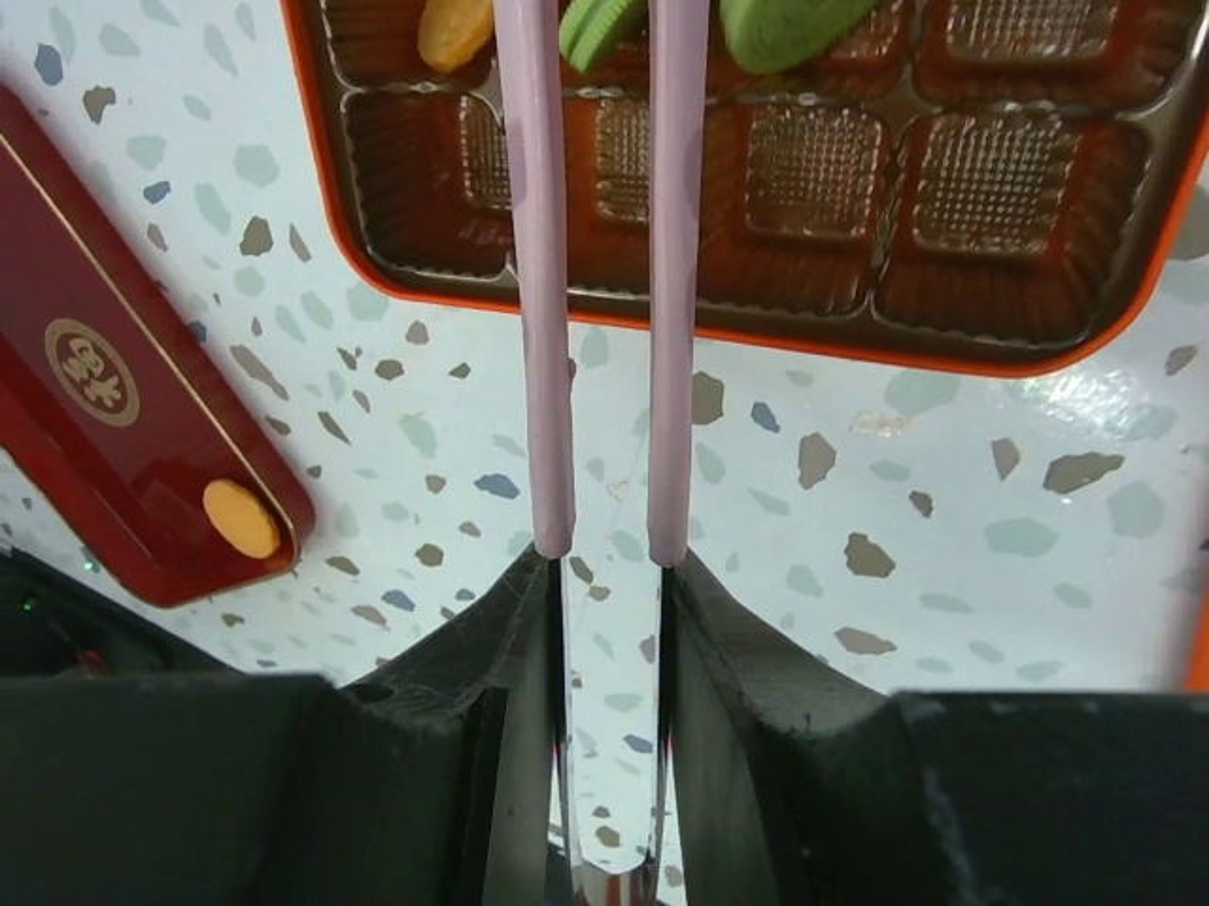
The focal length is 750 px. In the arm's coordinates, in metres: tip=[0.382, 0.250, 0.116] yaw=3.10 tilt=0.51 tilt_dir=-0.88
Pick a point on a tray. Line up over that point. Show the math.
Tray: pixel (954, 193)
Spot straight below the gripper: (729, 372)
Gap right in the picture ≈ 0.055 m
Gap up in the picture ≈ 0.058 m
Picture right, in the arm's axes = (cos(yaw), sin(yaw)) = (cos(3.10), sin(3.10)) = (-0.999, 0.042)
Picture up, in the arm's axes = (-sin(yaw), cos(yaw)) = (-0.042, -0.999)
Move = gap right * picture right + gap up * picture up = 0.055 * (-0.999, 0.042) + 0.058 * (-0.042, -0.999) = (-0.057, -0.056) m
Goal = tip + move = (0.382, 0.250) + (-0.057, -0.056) = (0.325, 0.194) m
Length of the move = sqrt((-0.057)^2 + (-0.056)^2) = 0.080 m
Lined up before the move (within 0.02 m)? 0.080 >= 0.02, so no
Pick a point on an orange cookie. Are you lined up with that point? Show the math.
Orange cookie: pixel (233, 508)
Spot straight below the gripper: (729, 372)
Gap right in the picture ≈ -0.231 m
Gap up in the picture ≈ -0.101 m
Picture right, in the arm's axes = (cos(yaw), sin(yaw)) = (cos(3.10), sin(3.10)) = (-0.999, 0.042)
Picture up, in the arm's axes = (-sin(yaw), cos(yaw)) = (-0.042, -0.999)
Move = gap right * picture right + gap up * picture up = -0.231 * (-0.999, 0.042) + (-0.101) * (-0.042, -0.999) = (0.235, 0.091) m
Goal = tip + move = (0.382, 0.250) + (0.235, 0.091) = (0.617, 0.341) m
Length of the move = sqrt(0.235^2 + 0.091^2) = 0.252 m
Lined up (within 0.02 m)? 0.252 >= 0.02, so no
